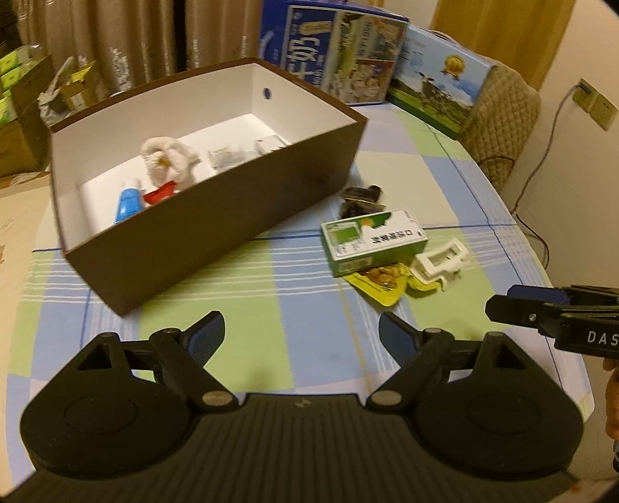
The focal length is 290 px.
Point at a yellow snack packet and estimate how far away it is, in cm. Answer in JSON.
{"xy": [381, 280], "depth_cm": 30.2}
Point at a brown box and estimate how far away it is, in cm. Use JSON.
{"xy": [217, 231], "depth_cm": 27.8}
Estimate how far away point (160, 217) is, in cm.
20.7
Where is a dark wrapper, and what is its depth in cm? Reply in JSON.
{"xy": [359, 199], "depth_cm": 34.4}
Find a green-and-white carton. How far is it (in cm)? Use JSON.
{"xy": [371, 241], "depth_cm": 31.2}
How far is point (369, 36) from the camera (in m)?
0.433
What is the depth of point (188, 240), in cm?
25.4
